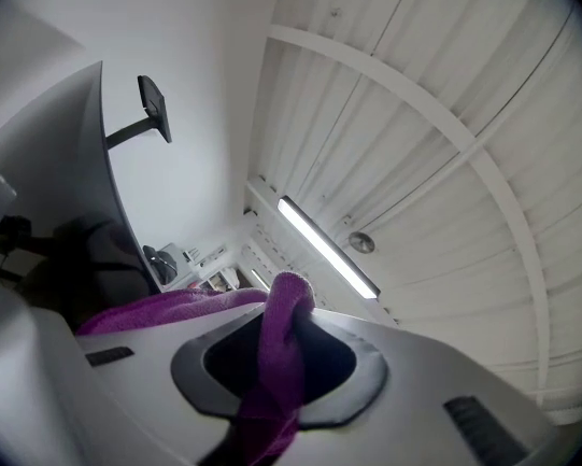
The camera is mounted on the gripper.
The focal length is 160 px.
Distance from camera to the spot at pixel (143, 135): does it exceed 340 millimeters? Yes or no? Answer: yes
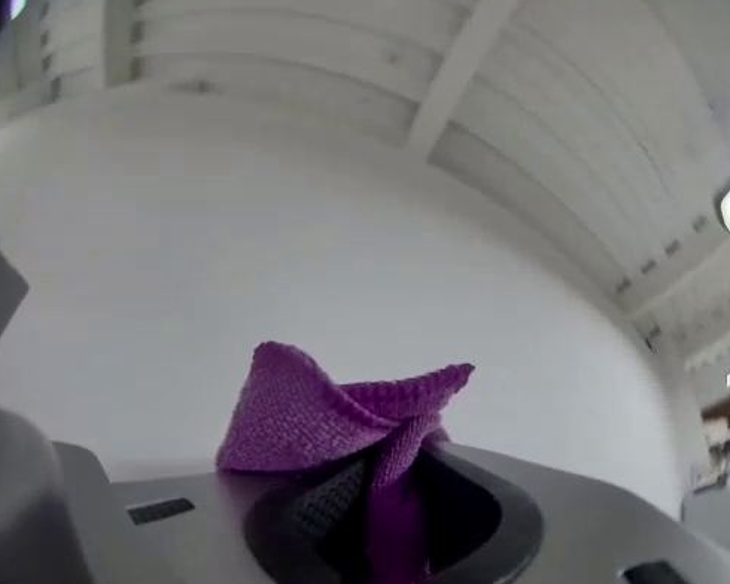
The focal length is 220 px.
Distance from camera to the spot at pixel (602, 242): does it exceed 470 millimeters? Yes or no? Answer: yes
